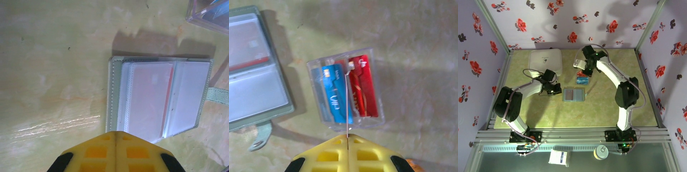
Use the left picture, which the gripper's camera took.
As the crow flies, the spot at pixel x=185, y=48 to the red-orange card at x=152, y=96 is 73 mm.
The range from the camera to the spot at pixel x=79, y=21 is 100 mm.
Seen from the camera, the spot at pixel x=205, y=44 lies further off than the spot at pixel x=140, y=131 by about 31 mm.
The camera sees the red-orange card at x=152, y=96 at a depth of 142 mm.
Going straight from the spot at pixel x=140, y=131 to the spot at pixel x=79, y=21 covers 118 mm.
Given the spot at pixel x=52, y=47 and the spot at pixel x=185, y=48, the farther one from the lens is the spot at pixel x=185, y=48.
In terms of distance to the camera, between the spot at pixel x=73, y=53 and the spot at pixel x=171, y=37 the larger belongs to the spot at pixel x=171, y=37.
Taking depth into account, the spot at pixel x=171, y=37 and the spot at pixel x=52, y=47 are 117 mm apart.
